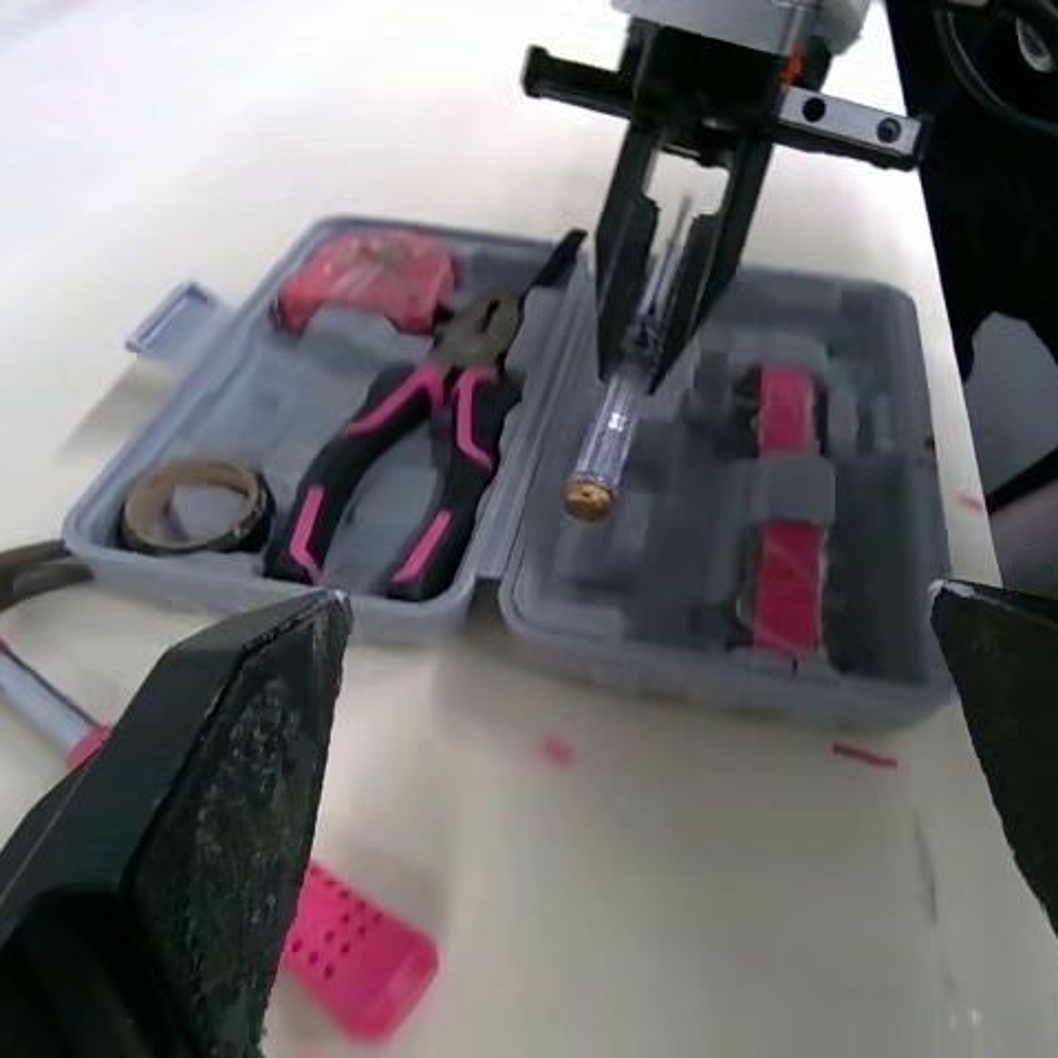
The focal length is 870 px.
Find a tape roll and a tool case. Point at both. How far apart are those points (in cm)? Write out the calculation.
Tape roll: at (146, 512), depth ≈ 24.8 cm
Tool case: at (627, 605), depth ≈ 23.3 cm
Offset across the image ≈ 14.1 cm
Depth offset = 24.8 - 23.3 = 1.5 cm
Distance = √(offset across the image² + depth offset²) = √(14.1² + 1.5²) = 14.2 cm
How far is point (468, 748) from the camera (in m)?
0.216
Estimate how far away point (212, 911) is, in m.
0.064
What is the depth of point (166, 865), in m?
0.058
